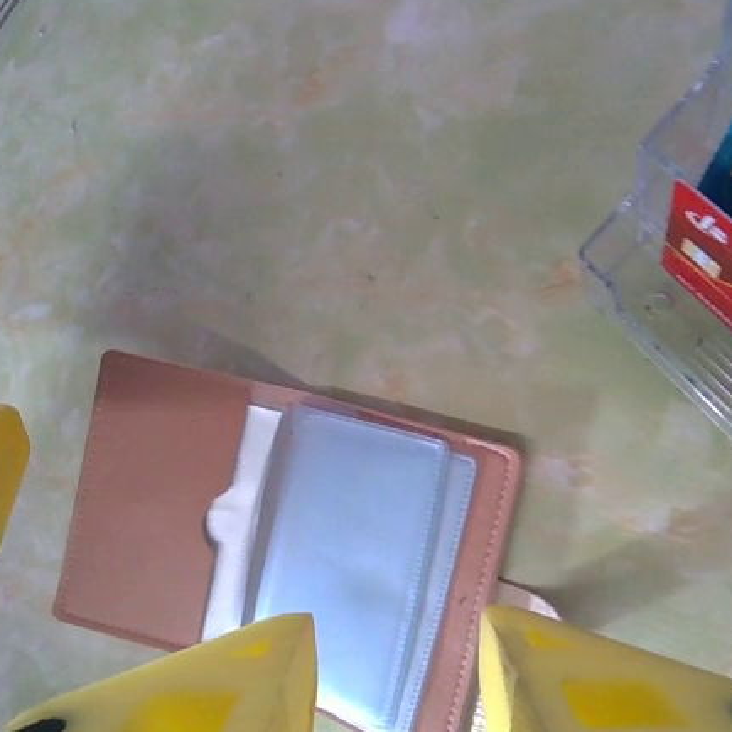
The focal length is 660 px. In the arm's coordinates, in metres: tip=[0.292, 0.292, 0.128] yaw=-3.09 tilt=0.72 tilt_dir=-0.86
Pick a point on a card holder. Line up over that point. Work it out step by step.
Card holder: at (289, 559)
Spot straight below the gripper: (579, 541)
Error right in the picture ≈ -0.099 m
Error up in the picture ≈ -0.009 m
Picture right, in the arm's axes = (cos(yaw), sin(yaw)) = (cos(-3.09), sin(-3.09)) = (-0.999, -0.052)
Picture up, in the arm's axes = (-sin(yaw), cos(yaw)) = (0.052, -0.999)
Move = error right × picture right + error up × picture up = -0.099 × (-0.999, -0.052) + (-0.009) × (0.052, -0.999) = (0.098, 0.014) m
Goal = tip + move = (0.292, 0.292) + (0.098, 0.014) = (0.390, 0.306) m
Length of the move = √(0.098² + 0.014²) = 0.099 m
Lined up already (within 0.02 m)? 0.099 ≥ 0.02, so no
